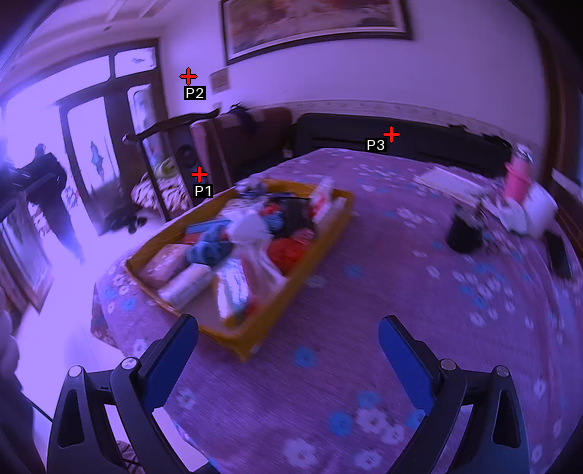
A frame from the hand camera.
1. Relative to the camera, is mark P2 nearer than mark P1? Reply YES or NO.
NO
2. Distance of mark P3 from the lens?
About 52.2 inches
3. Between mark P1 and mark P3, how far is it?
About 51.5 inches
